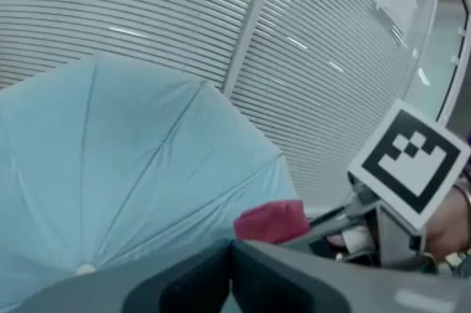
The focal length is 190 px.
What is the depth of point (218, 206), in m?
0.262
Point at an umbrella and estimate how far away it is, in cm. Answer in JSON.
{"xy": [102, 162], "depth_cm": 21.6}
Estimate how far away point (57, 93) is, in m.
0.250
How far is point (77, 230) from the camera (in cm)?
16.0
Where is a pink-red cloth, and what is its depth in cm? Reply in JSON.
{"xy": [276, 221], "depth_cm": 18.2}
